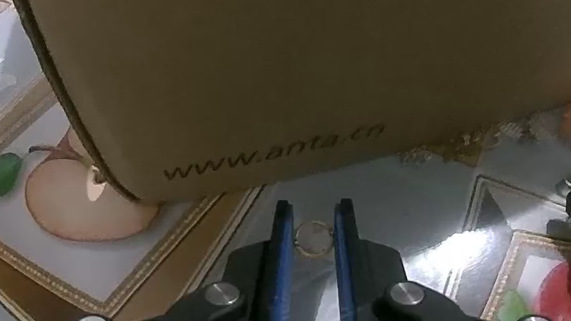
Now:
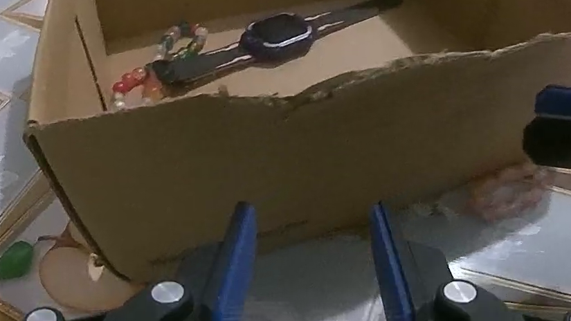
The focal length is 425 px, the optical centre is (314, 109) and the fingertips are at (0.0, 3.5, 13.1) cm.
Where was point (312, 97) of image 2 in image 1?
out of view
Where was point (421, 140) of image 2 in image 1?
[538, 22]
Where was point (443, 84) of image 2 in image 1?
out of view
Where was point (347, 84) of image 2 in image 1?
out of view
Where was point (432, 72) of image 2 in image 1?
out of view
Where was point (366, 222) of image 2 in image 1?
[451, 139]
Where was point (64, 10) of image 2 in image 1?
out of view
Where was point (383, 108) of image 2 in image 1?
out of view
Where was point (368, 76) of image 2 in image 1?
out of view
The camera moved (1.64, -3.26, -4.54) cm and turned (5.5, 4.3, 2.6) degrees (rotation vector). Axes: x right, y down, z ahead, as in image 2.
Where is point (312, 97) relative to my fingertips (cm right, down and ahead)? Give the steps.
Match in image 1: out of view, so can't triangulate
Depth ≈ 12.9 cm
Right of the camera = (x - centre x) × depth / focal length = (312 - 314) × 12.9 / 425 = -0.1 cm
Down from the camera = (y - centre y) × depth / focal length = (97 - 109) × 12.9 / 425 = -0.4 cm
Offset = (right, down, depth) - fingertips = (-0.1, -0.4, 12.9) - (0.0, 3.5, 13.1) = (-0.1, -3.9, -0.2) cm
Would closing now pinch that exact spot? no
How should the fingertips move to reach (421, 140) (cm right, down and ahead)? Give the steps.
Match in image 1: (538, 22)
Lens distortion: too large to triangulate
Depth ≈ 17.5 cm
Right of the camera = (x - centre x) × depth / focal length = (421 - 314) × 17.5 / 425 = 4.4 cm
Down from the camera = (y - centre y) × depth / focal length = (140 - 109) × 17.5 / 425 = 1.3 cm
Offset = (right, down, depth) - fingertips = (4.4, 1.3, 17.5) - (0.0, 3.5, 13.1) = (4.4, -2.2, 4.4) cm
Would closing now pinch that exact spot? no
